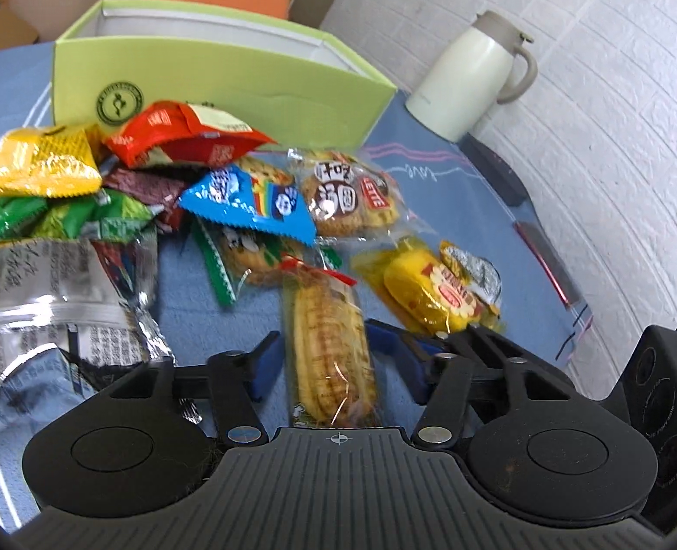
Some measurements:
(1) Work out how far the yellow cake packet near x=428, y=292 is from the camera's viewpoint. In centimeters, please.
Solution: 19.9 centimeters from the camera.
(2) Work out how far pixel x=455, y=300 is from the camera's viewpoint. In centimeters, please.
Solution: 20.6 centimeters from the camera.
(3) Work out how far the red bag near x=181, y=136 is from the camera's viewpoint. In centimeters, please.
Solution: 13.4 centimeters from the camera.
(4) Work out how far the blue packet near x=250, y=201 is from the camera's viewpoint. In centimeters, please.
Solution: 16.2 centimeters from the camera.
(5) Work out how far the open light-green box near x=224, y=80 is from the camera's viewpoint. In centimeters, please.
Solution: 18.8 centimeters from the camera.
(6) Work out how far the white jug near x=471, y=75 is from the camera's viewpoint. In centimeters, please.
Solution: 43.6 centimeters from the camera.
